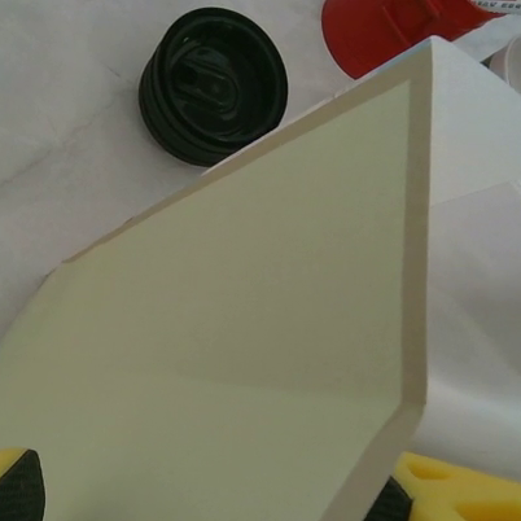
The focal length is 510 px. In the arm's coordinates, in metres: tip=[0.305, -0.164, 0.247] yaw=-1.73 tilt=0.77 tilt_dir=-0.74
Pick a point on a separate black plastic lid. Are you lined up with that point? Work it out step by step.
Separate black plastic lid: at (214, 84)
Going straight down, the gripper lands at: (195, 474)
Gap right in the image ≈ 0.112 m
Gap up in the image ≈ 0.201 m
Image right, in the arm's axes = (cos(yaw), sin(yaw)) = (cos(-1.73), sin(-1.73)) = (-0.159, -0.987)
Image up, in the arm's axes = (-sin(yaw), cos(yaw)) = (0.987, -0.159)
Move = gap right × image right + gap up × image up = 0.112 × (-0.159, -0.987) + 0.201 × (0.987, -0.159) = (0.181, -0.143) m
Target = tip + move = (0.305, -0.164) + (0.181, -0.143) = (0.486, -0.307) m
Distance to move = √(0.181² + (-0.143)²) = 0.231 m
Lined up (within 0.02 m)? 0.231 ≥ 0.02, so no
